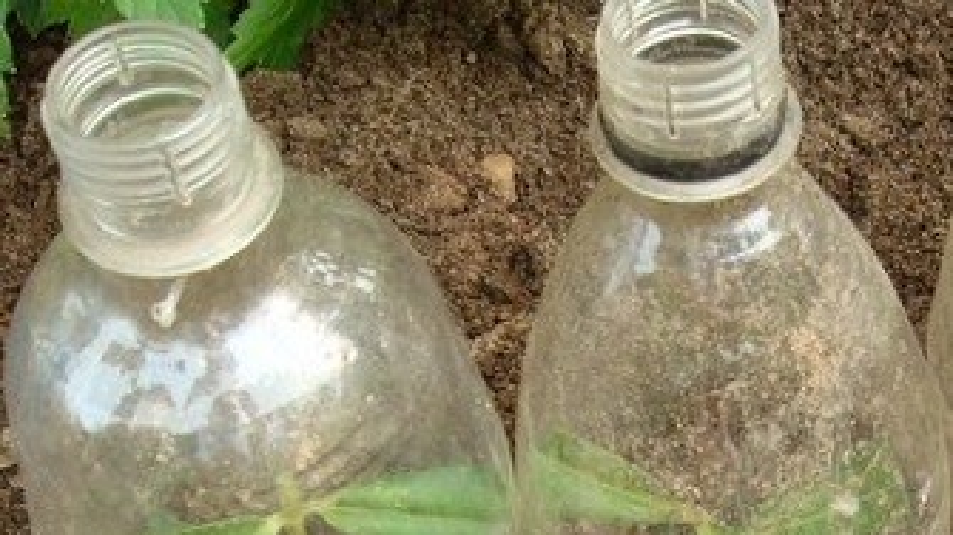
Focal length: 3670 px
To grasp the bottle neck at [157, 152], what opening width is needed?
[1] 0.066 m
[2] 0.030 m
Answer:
2
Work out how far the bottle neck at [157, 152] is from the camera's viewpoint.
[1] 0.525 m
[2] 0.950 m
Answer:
1
